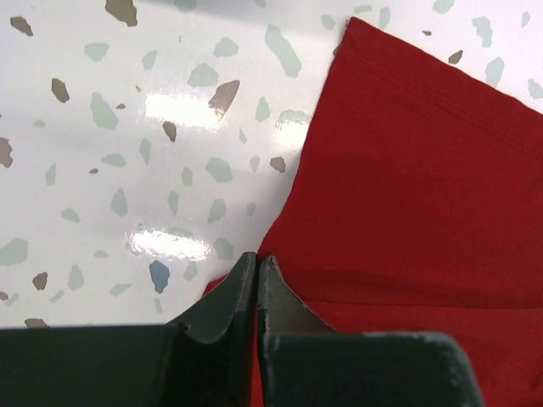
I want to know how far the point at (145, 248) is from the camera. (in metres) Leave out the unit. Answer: 0.207
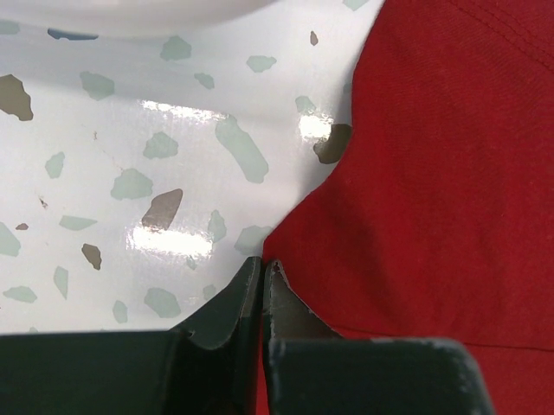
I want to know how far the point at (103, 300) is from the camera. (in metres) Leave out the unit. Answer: 0.153
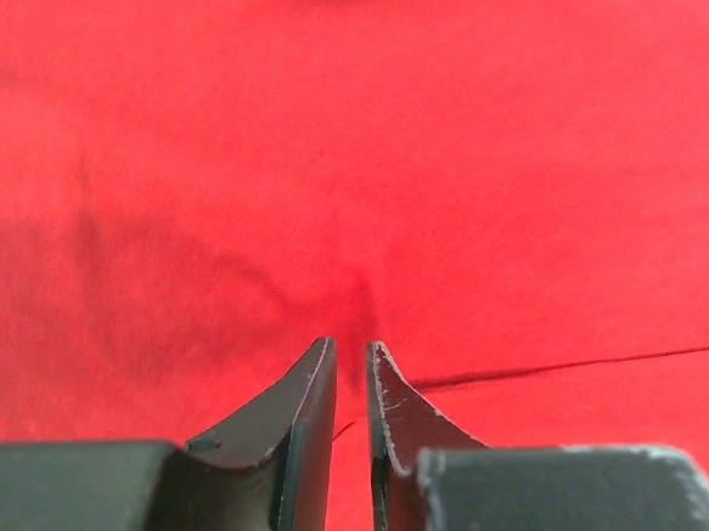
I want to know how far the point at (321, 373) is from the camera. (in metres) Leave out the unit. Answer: 0.112
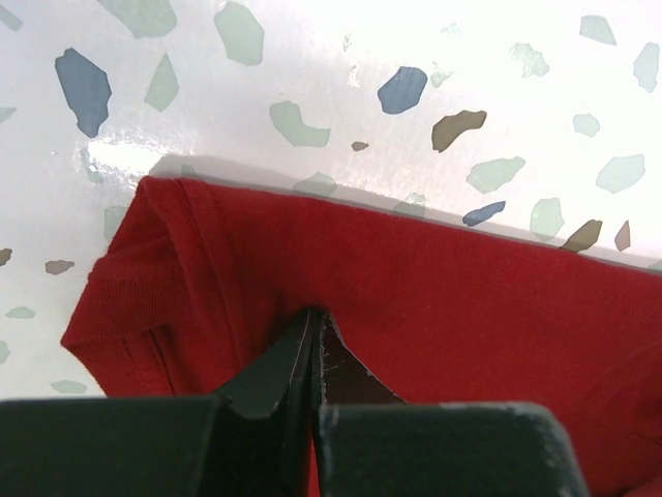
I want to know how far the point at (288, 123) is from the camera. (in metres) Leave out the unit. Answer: 0.120
